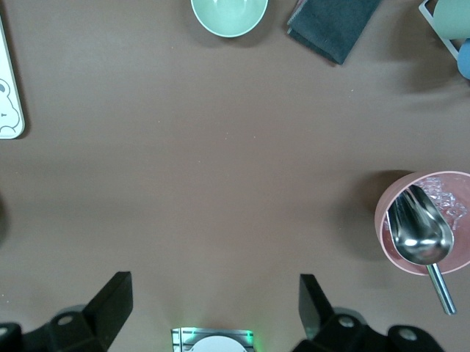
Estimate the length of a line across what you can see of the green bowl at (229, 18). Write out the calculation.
True span ≈ 10.0 cm
Opposite edges: (197, 18), (261, 18)
Span in pixels = 261 − 197 = 64 px
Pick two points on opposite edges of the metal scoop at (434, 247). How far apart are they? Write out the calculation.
True span ≈ 8.1 cm
Opposite edges: (414, 263), (452, 235)
Span in pixels = √((452 − 414)² + (263 − 235)²) = 47 px
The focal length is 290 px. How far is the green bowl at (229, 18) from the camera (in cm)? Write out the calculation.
Depth = focal length × true span / span in pixels = 290 × 10.0 / 64 = 45.3 cm
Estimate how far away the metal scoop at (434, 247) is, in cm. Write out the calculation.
Depth = focal length × true span / span in pixels = 290 × 8.1 / 47 = 50.0 cm
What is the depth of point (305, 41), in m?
0.48
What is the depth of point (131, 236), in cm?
61.0
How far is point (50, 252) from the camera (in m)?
0.63
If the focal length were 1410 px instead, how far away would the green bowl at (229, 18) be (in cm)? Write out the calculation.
Depth = focal length × true span / span in pixels = 1410 × 10.0 / 64 = 220.3 cm
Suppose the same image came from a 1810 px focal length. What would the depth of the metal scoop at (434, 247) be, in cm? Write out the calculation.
Depth = focal length × true span / span in pixels = 1810 × 8.1 / 47 = 311.9 cm
